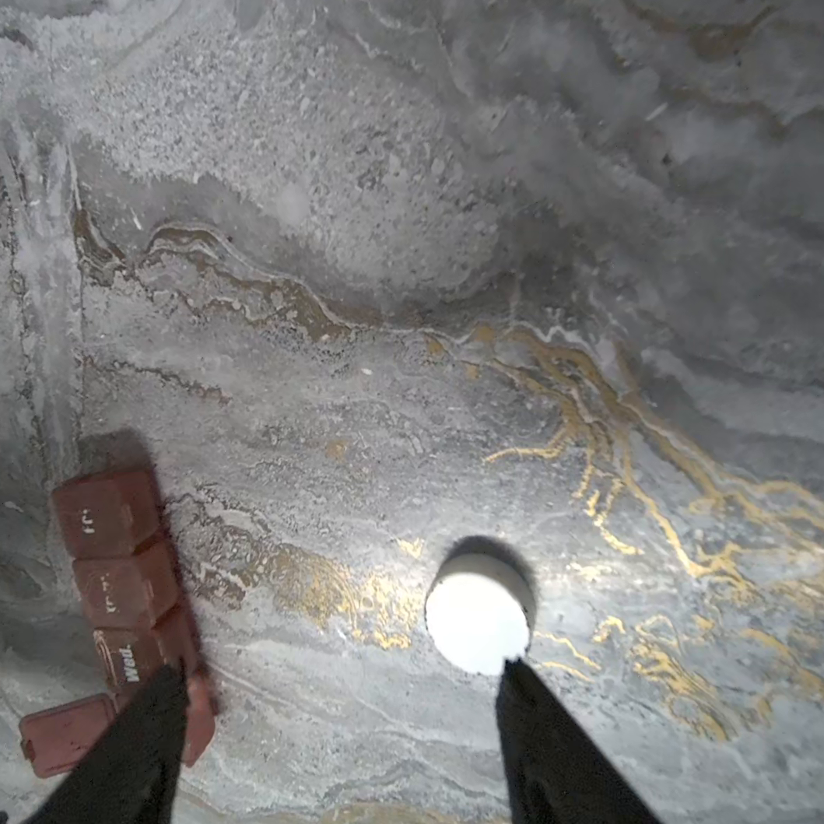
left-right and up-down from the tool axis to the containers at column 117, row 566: Left: 8.5 cm, then down: 5.8 cm
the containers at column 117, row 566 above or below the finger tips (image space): Above
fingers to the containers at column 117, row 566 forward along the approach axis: 9.1 cm
